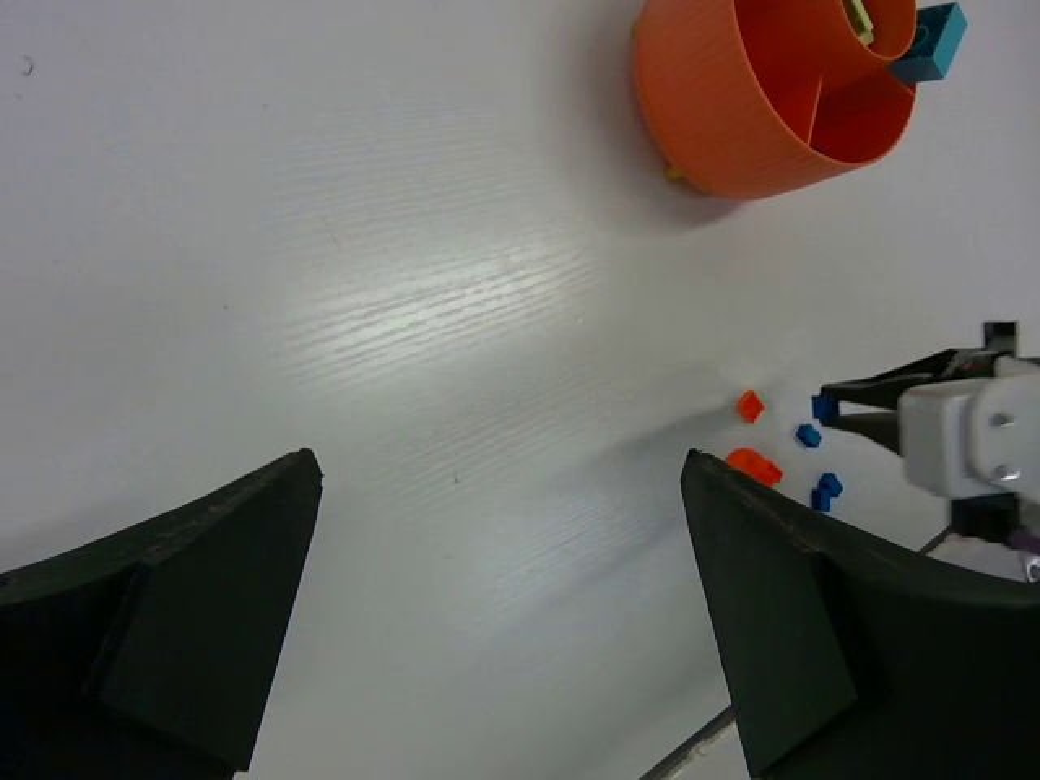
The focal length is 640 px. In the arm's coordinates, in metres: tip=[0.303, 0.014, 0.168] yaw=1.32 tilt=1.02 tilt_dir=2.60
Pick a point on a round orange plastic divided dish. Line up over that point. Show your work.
Round orange plastic divided dish: pixel (764, 130)
Going straight down, the gripper lands at: (358, 458)
Gap right in the picture ≈ 0.181 m
Gap up in the picture ≈ 0.161 m
Picture right, in the arm's axes = (cos(yaw), sin(yaw)) = (cos(1.32), sin(1.32)) = (0.248, 0.969)
Picture up, in the arm's axes = (-sin(yaw), cos(yaw)) = (-0.969, 0.248)
Move = gap right × picture right + gap up × picture up = 0.181 × (0.248, 0.969) + 0.161 × (-0.969, 0.248) = (-0.111, 0.215) m
Goal = tip + move = (0.303, 0.014) + (-0.111, 0.215) = (0.192, 0.229) m
Distance to move = √((-0.111)² + 0.215²) = 0.242 m
Lined up to begin with (within 0.02 m)? 0.242 ≥ 0.02, so no
